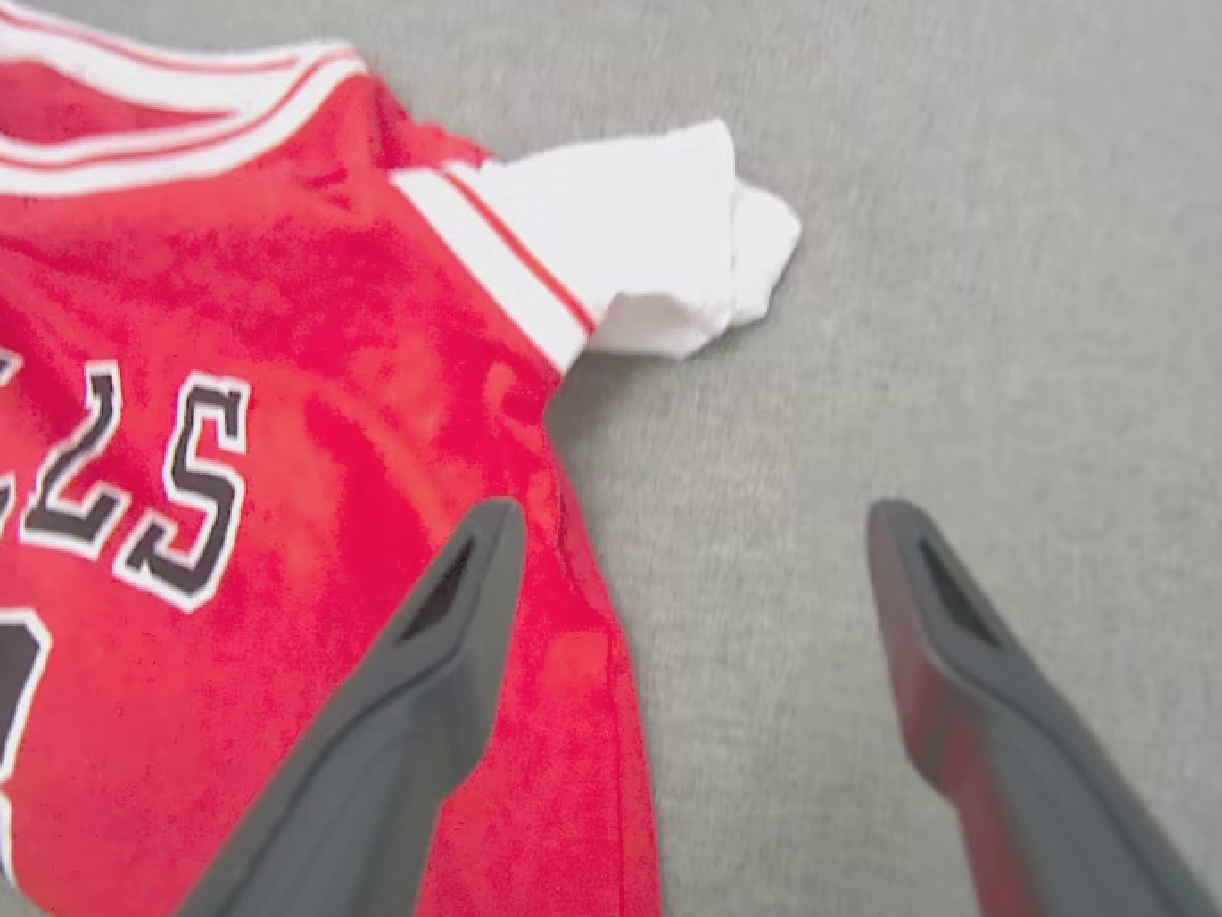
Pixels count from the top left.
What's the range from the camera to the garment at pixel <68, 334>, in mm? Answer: approx. 238 mm
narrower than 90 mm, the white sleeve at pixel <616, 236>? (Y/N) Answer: Y
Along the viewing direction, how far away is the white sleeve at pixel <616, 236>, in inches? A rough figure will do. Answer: approx. 8 in
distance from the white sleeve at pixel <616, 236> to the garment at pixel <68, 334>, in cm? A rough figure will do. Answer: approx. 16 cm
